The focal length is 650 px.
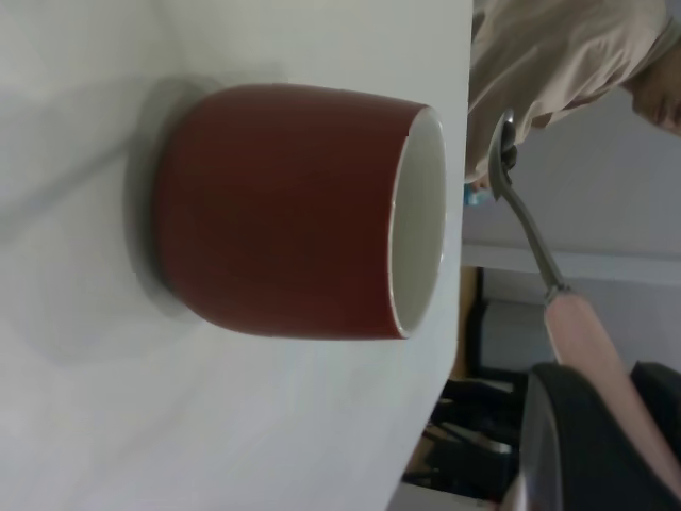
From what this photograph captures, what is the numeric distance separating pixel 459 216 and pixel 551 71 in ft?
1.540

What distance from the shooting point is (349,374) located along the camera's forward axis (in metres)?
0.463

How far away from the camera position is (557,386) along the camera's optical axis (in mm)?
113

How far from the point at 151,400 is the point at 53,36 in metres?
0.134

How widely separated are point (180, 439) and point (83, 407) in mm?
64

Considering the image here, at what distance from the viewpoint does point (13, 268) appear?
0.185 metres

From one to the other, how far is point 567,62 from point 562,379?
1.107 m

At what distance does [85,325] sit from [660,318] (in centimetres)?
268.6

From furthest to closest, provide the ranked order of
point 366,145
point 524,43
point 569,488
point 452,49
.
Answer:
1. point 524,43
2. point 452,49
3. point 366,145
4. point 569,488

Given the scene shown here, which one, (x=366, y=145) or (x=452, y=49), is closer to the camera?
(x=366, y=145)

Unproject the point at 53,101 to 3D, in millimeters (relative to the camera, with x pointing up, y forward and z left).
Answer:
(47, 191, 85)

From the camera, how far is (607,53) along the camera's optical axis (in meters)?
1.149

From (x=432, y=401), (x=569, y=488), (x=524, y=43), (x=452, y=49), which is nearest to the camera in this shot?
(x=569, y=488)

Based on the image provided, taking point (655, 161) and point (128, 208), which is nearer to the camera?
point (128, 208)

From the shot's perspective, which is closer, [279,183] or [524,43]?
[279,183]

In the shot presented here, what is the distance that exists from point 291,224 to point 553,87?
40.50 inches

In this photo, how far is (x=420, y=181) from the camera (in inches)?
10.23

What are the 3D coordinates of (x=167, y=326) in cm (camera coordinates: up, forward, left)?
(-2.5, 25.4, 7.0)

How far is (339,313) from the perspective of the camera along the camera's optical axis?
0.211 m

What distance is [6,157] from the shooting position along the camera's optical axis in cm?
17.8

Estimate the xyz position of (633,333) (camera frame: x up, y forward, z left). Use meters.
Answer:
(-0.280, 2.600, -1.130)

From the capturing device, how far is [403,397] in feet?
2.021

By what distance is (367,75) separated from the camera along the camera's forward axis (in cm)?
43.1
